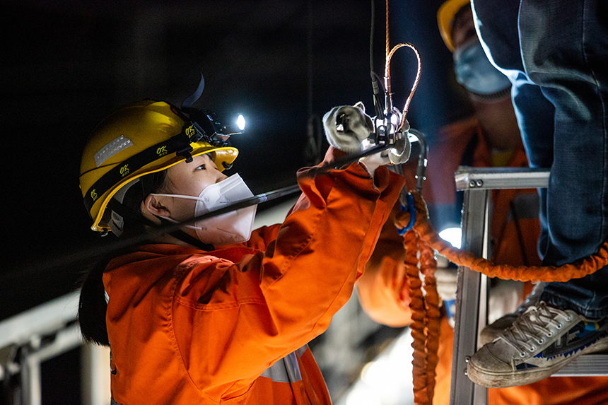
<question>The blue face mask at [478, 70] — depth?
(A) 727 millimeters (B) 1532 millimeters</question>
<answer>(B)</answer>
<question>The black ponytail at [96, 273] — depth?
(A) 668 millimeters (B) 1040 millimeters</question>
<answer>(B)</answer>
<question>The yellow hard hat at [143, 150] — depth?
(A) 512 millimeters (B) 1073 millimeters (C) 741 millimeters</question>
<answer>(B)</answer>
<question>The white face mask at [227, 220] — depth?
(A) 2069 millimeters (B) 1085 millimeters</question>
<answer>(B)</answer>
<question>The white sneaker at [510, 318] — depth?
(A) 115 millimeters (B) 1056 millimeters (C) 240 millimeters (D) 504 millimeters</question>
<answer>(B)</answer>
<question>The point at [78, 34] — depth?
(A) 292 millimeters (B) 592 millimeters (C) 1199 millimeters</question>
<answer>(C)</answer>
